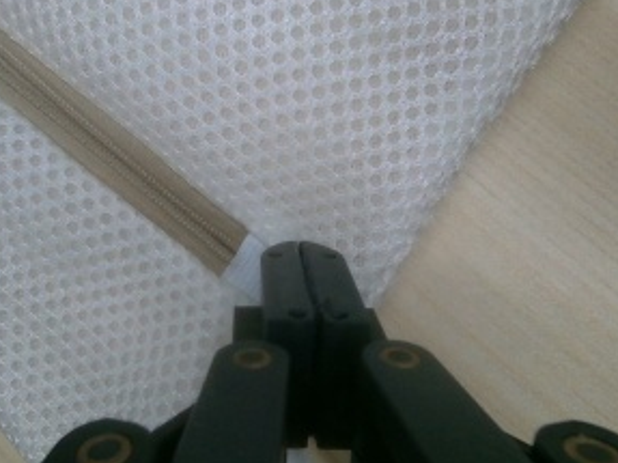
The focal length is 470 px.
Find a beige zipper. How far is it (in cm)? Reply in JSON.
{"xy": [117, 160], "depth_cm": 9.9}
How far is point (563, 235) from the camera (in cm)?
10.0
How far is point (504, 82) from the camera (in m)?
0.098
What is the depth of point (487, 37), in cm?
9.8
